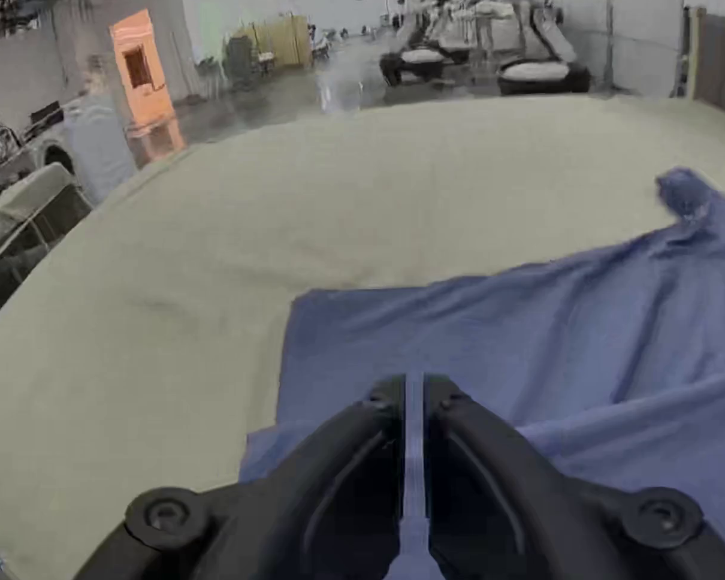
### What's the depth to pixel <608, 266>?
It's roughly 27.6 centimetres from the lens.

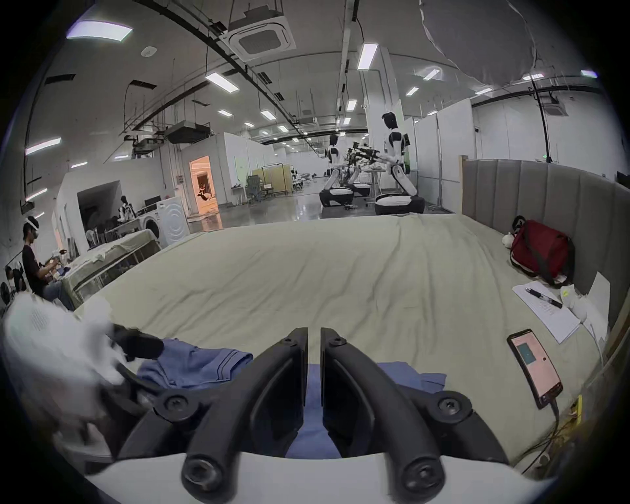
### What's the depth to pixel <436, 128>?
It's roughly 230.1 centimetres from the lens.

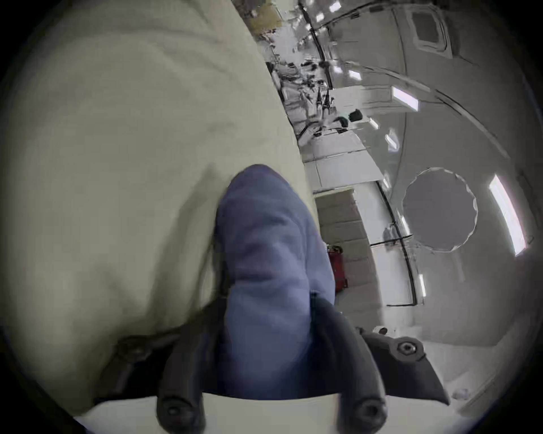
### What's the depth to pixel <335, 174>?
It's roughly 292.6 centimetres from the lens.

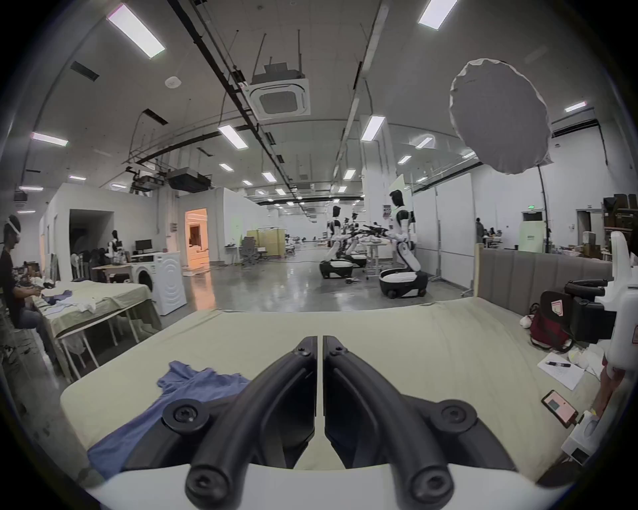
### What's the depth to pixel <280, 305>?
It's roughly 263.2 centimetres from the lens.

